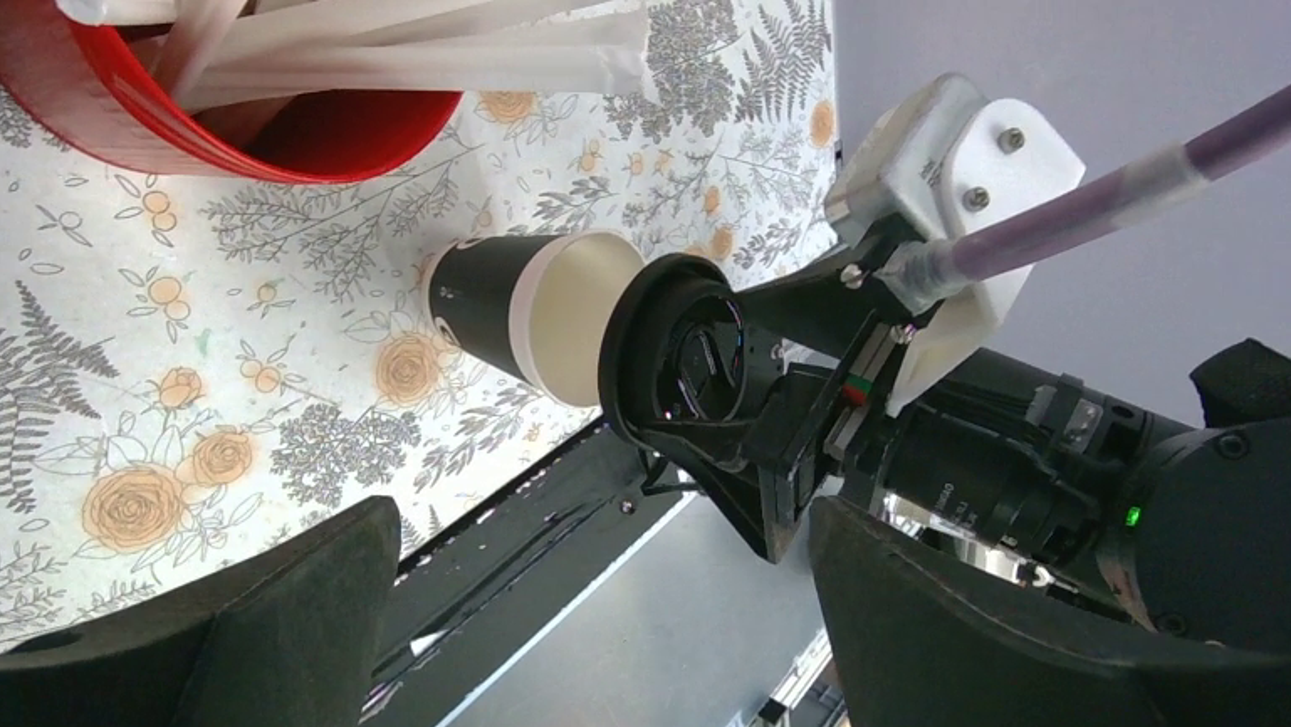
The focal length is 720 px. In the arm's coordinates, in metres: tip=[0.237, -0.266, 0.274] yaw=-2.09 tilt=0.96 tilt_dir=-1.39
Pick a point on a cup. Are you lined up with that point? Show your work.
Cup: at (522, 292)
Where the gripper would land if it went straight down: (175, 325)
Error right in the image ≈ 0.116 m
Error up in the image ≈ 0.011 m
Image right, in the arm's axes = (cos(yaw), sin(yaw)) = (cos(-2.09), sin(-2.09)) = (-0.496, -0.868)
Image up, in the arm's axes = (-sin(yaw), cos(yaw)) = (0.868, -0.496)
Move = error right · image right + error up · image up = 0.116 · (-0.496, -0.868) + 0.011 · (0.868, -0.496) = (-0.048, -0.106) m
Goal = tip + move = (0.237, -0.266) + (-0.048, -0.106) = (0.189, -0.372) m
Distance to move = √((-0.048)² + (-0.106)²) = 0.116 m
Lined up (within 0.02 m)? 0.116 ≥ 0.02, so no
